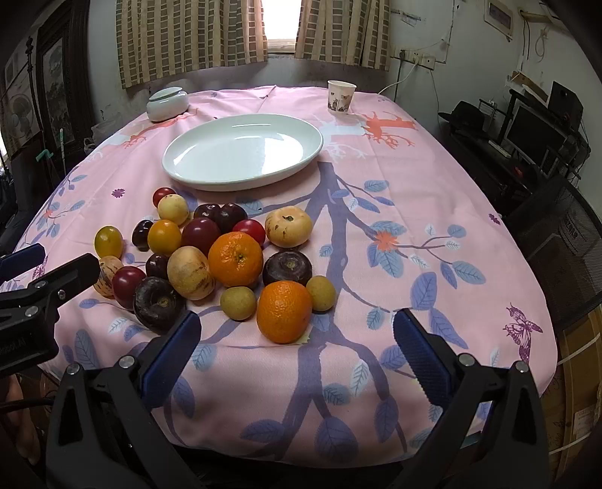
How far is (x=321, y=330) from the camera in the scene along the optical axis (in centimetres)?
17.3

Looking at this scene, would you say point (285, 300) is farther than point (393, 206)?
No

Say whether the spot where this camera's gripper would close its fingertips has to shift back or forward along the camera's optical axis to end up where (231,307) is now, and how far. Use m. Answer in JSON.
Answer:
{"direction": "forward", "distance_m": 0.037}

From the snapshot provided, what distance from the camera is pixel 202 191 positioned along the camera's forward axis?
0.943 feet

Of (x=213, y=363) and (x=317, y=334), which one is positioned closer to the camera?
(x=213, y=363)

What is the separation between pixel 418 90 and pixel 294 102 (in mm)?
944

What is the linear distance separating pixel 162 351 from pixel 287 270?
130mm

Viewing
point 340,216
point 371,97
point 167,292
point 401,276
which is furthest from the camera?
point 371,97

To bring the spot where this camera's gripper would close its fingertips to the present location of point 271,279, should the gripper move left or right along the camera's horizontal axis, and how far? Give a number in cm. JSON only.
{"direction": "left", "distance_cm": 2.3}

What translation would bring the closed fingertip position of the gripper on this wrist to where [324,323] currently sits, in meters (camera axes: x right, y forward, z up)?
(0.020, 0.049, -0.025)

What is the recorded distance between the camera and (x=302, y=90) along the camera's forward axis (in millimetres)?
660

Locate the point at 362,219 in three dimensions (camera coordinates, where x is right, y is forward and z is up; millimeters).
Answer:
(74, 260, 31)

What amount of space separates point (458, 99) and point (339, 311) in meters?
1.543

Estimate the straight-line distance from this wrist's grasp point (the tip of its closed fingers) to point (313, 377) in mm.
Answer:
48

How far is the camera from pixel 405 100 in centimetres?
103.6

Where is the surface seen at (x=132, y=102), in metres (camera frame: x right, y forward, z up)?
(-1.098, 1.006, 0.953)

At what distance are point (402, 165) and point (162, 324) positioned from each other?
392 millimetres

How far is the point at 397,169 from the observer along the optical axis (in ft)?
1.098

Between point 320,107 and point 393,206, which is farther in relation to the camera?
point 320,107

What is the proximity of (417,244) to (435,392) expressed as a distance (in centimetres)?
19.7

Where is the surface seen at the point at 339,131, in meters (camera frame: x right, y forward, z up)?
(0.083, 0.426, 0.233)

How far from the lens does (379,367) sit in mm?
137

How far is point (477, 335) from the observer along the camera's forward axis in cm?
15.9

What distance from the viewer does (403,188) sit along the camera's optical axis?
0.304 metres

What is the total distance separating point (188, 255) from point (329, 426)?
163 millimetres

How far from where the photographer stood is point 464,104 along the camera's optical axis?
83.9 centimetres

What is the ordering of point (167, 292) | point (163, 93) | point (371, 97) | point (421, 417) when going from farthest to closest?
point (371, 97)
point (163, 93)
point (167, 292)
point (421, 417)
